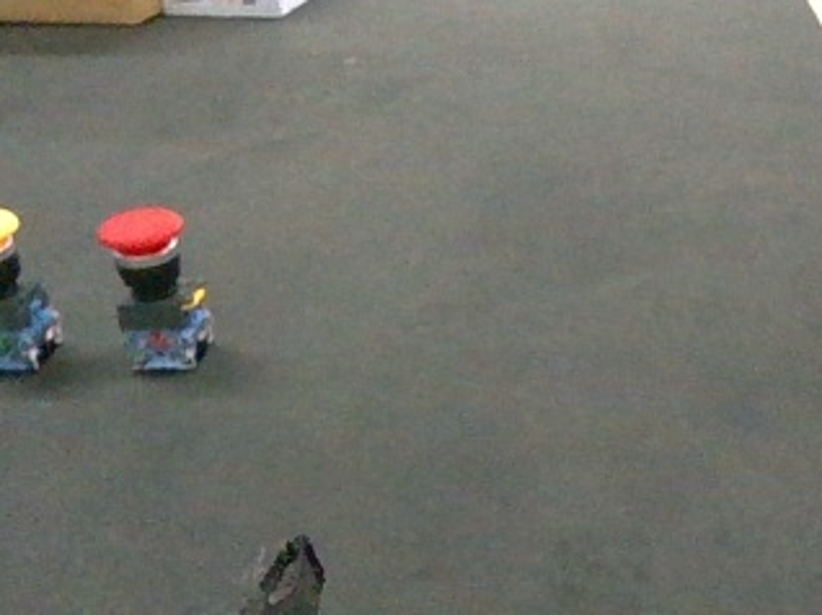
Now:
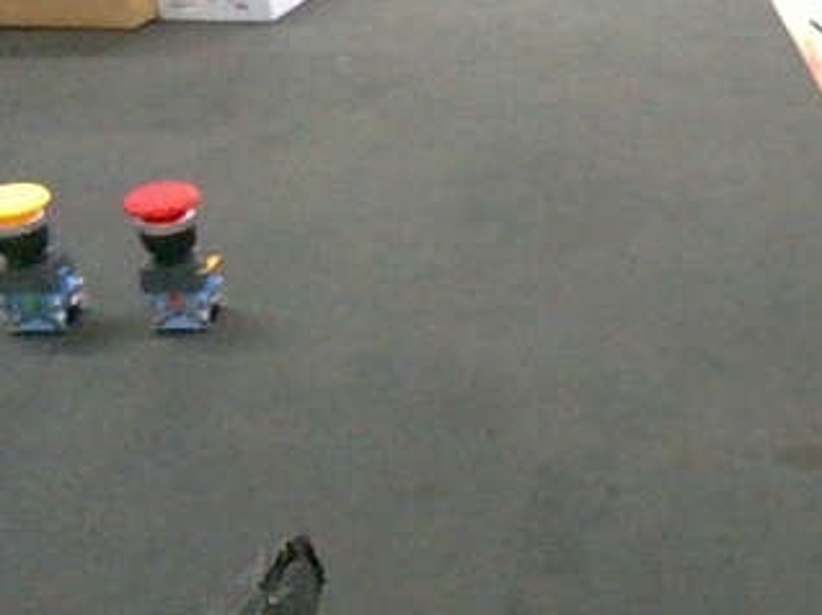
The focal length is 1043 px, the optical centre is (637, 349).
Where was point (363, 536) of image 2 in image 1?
out of view
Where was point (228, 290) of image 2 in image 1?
[218, 324]
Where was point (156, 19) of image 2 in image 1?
[160, 14]
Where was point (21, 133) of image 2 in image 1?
[11, 139]
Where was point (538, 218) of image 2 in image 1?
[558, 240]
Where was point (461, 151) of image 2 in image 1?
[476, 162]
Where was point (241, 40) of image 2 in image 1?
[248, 37]
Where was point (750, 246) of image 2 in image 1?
[789, 275]
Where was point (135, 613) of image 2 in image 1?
out of view
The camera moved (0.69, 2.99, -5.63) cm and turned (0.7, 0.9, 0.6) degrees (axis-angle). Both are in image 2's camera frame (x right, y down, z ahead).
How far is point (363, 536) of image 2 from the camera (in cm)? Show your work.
In image 1: out of view, so can't triangulate
Estimated depth ≈ 43.4 cm
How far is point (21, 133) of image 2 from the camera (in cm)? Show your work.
In image 1: (11, 139)
Lens distortion: small
Corrected for the turn = (11, 139) rotated by (-0.7, -0.9, -0.6) degrees = (-12, 157)
Parallax in x = -12 - 21 = -33 px
Pixels from centre = -12 - 637 = -649 px
Depth = (focal length · move right - pixels from centre · move ahead) / parallax = (1043 · 0.69 - (-649) · (-5.63)) / (-33) = (719.67 - 3653.87) / (-33) = -2934.2 / (-33) = 88.9 cm
